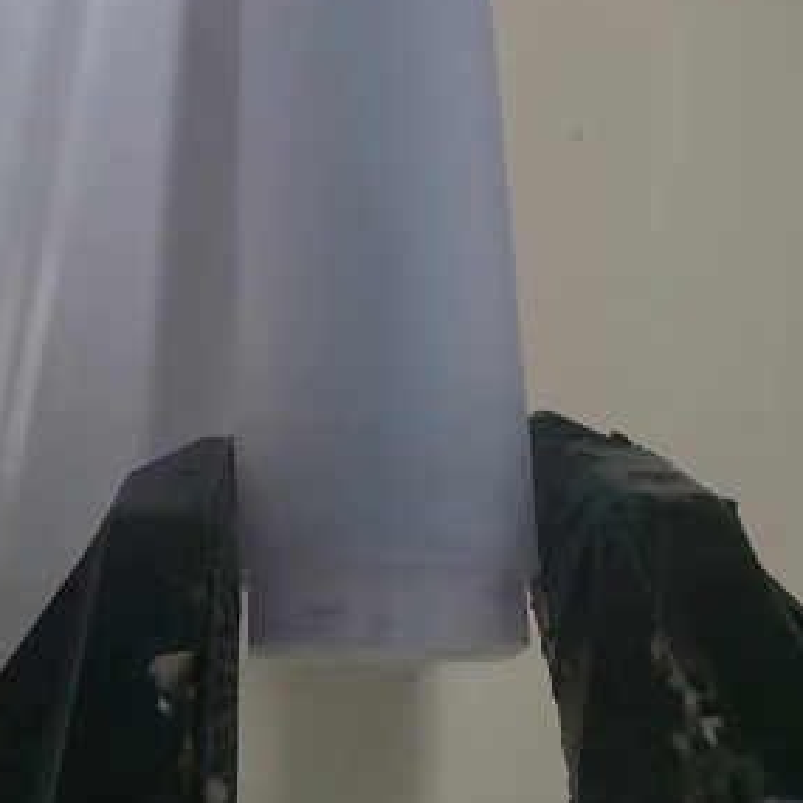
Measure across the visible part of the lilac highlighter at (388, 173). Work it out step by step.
Actual span ~ 2.6 cm
Endpoints: (241, 181), (506, 167)
Apparent span = sqrt((506 - 241)**2 + (181 - 167)**2) = 265 px
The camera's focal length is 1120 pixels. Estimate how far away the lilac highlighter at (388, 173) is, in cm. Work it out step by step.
Depth = focal length * actual span / apparent span = 1120 * 2.6 / 265 = 11.0 cm
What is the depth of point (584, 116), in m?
0.155
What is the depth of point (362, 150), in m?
0.105
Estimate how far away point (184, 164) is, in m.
0.148
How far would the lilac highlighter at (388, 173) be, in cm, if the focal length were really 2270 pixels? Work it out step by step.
Depth = focal length * actual span / apparent span = 2270 * 2.6 / 265 = 22.3 cm
